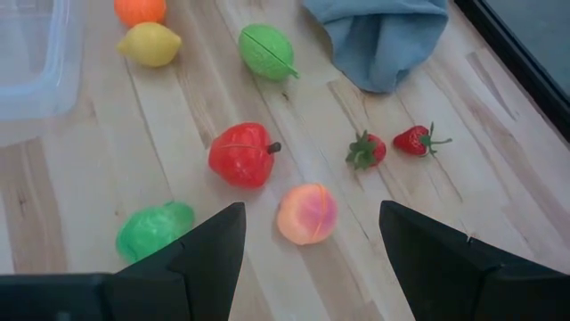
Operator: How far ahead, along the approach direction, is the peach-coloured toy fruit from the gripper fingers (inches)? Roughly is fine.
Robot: 5 in
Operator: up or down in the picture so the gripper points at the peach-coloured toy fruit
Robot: down
